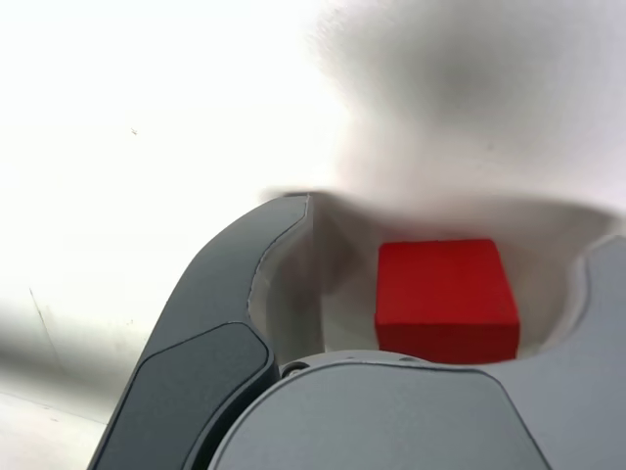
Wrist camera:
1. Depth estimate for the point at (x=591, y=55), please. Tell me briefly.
3.8 inches, roughly.
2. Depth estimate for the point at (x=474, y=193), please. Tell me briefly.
4.8 inches, roughly.
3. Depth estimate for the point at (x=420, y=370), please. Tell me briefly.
2.3 inches, roughly.
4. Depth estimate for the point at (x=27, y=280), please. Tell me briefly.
7.8 inches, roughly.
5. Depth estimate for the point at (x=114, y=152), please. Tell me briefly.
5.6 inches, roughly.
